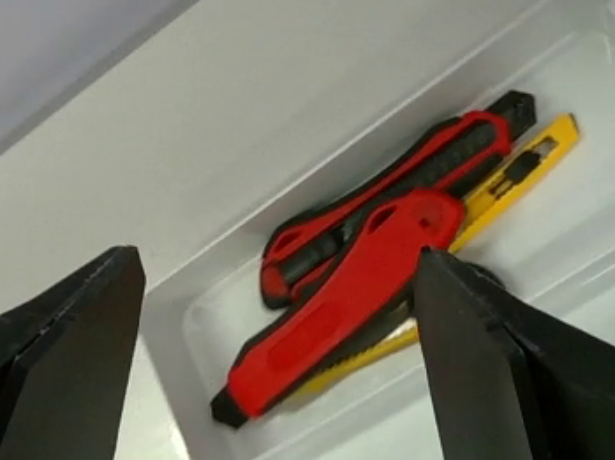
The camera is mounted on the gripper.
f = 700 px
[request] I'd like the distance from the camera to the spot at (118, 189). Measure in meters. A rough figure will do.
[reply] roughly 0.43 m
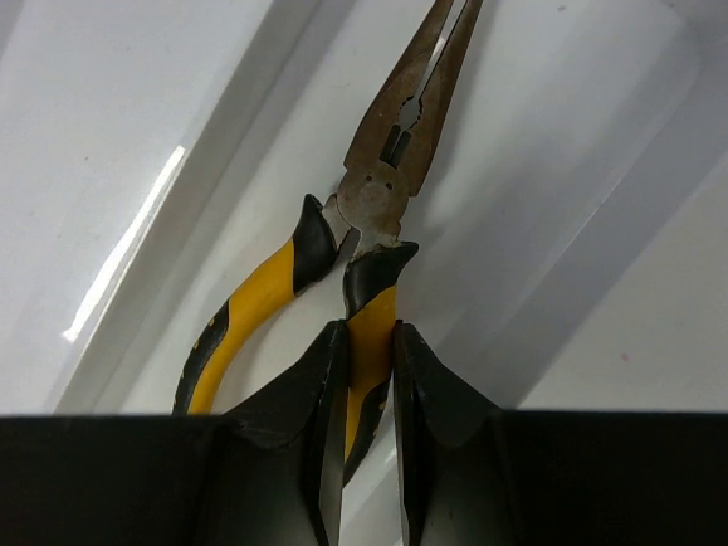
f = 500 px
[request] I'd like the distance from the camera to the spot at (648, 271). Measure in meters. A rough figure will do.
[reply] roughly 0.15 m
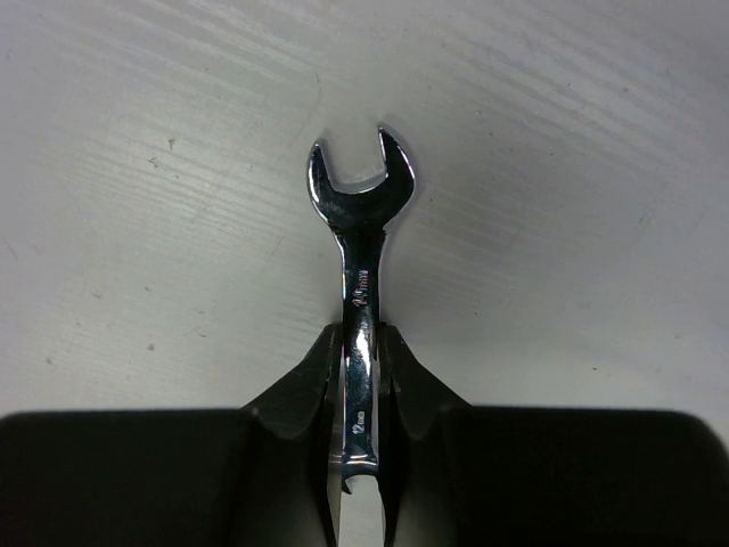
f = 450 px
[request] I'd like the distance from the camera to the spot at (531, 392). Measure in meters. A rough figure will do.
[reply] roughly 0.16 m
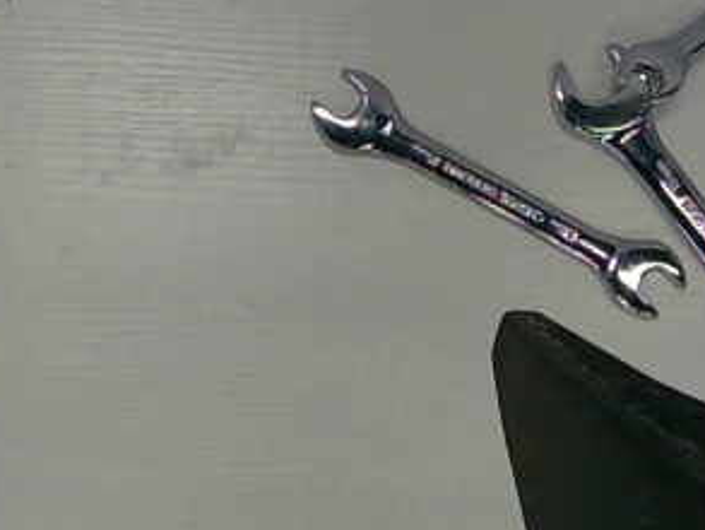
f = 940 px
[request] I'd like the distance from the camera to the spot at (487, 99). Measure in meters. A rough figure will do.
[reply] roughly 0.37 m
